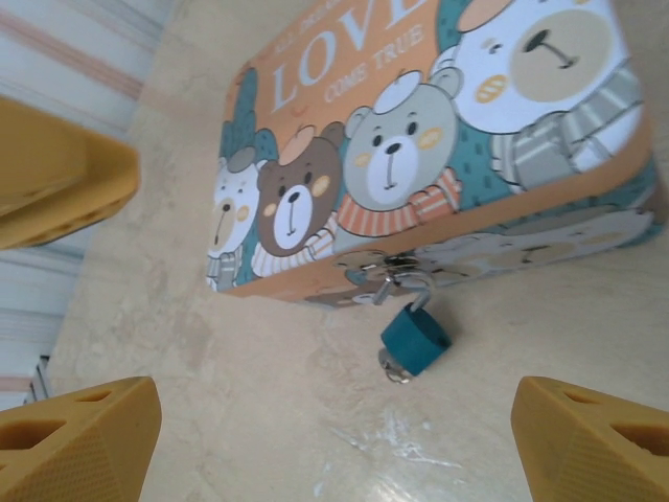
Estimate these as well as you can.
The remaining forward travel before the fingers are even with the padlock at pixel column 414, row 339 is 6.7 cm.
Lining my fingers up with the padlock at pixel column 414, row 339 takes a sideways move of 3.2 cm to the right.
